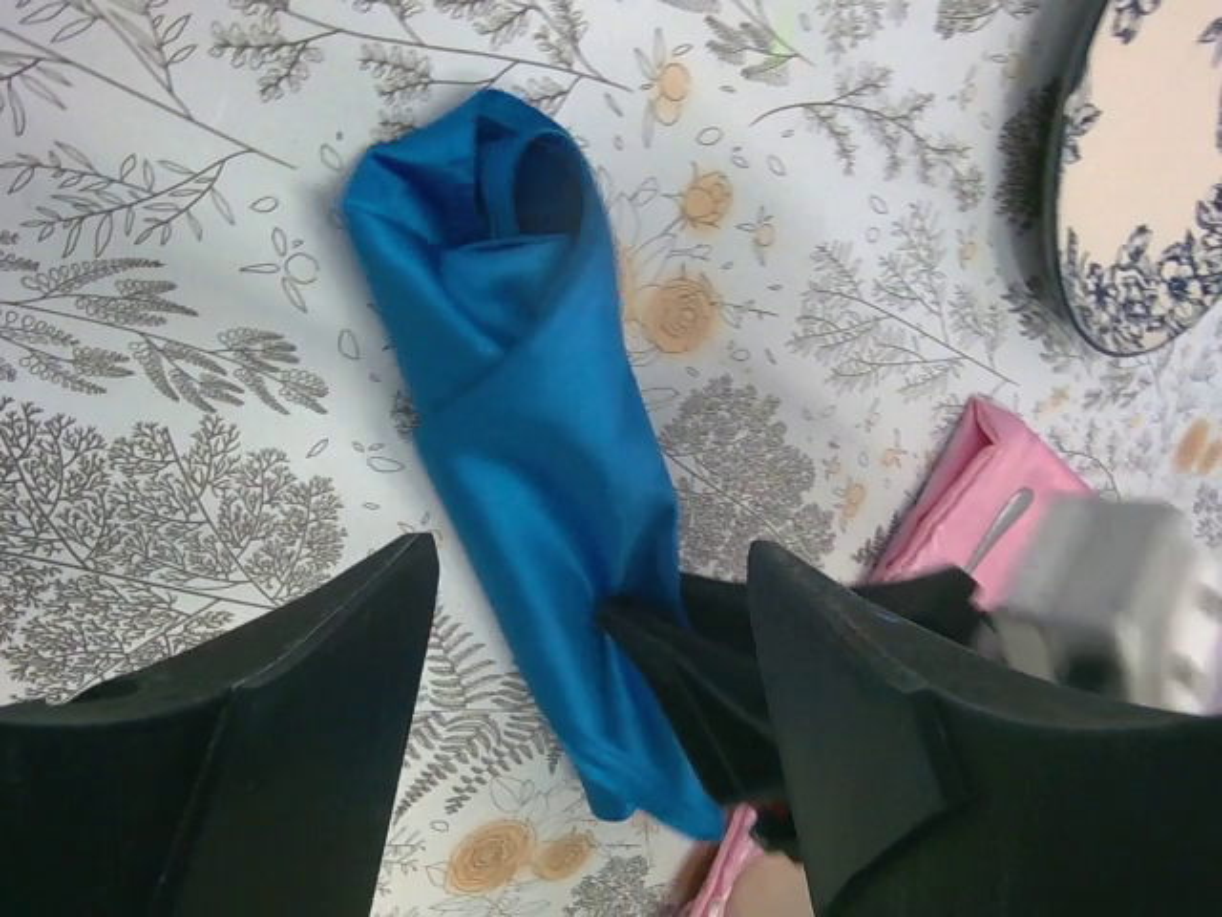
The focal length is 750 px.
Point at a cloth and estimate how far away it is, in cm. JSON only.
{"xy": [478, 220], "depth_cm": 20.3}
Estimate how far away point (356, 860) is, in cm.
10.5
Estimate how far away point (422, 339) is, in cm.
19.5
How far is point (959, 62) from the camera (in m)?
0.283
